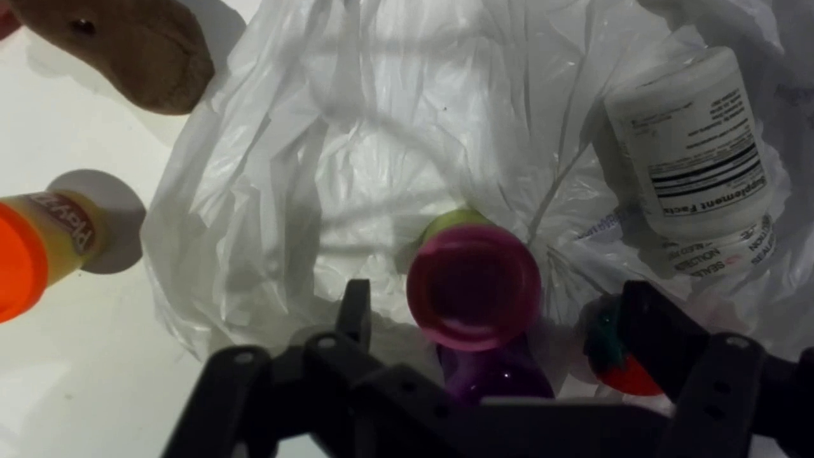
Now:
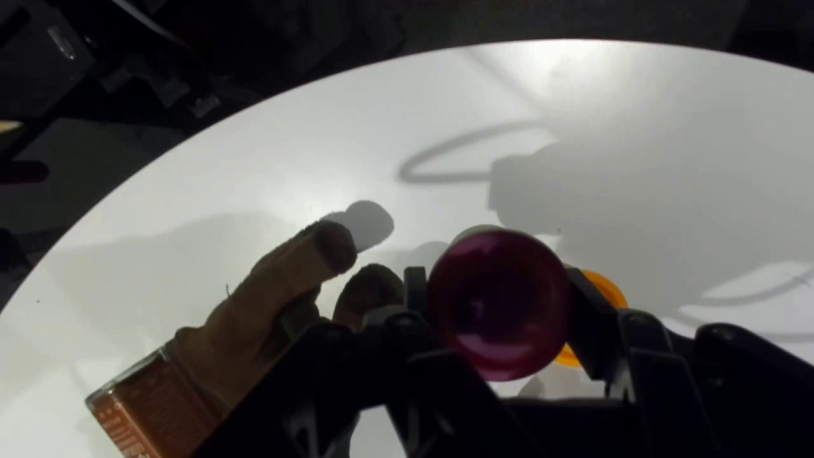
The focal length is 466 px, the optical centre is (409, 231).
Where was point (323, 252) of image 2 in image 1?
out of view
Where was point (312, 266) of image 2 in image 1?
out of view
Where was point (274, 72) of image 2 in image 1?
out of view
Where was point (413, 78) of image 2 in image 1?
out of view
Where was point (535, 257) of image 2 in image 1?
moved
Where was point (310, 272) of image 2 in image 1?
out of view
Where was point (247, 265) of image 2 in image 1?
out of view
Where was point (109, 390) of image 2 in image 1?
out of view
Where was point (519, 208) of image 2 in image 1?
out of view
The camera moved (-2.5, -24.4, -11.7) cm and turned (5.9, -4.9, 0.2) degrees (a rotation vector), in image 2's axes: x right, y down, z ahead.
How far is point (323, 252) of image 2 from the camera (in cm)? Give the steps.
Same point in image 1: out of view, so can't triangulate
Estimated depth ≈ 25.0 cm
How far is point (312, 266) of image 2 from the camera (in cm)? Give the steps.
Same point in image 1: out of view, so can't triangulate
Estimated depth ≈ 25.1 cm
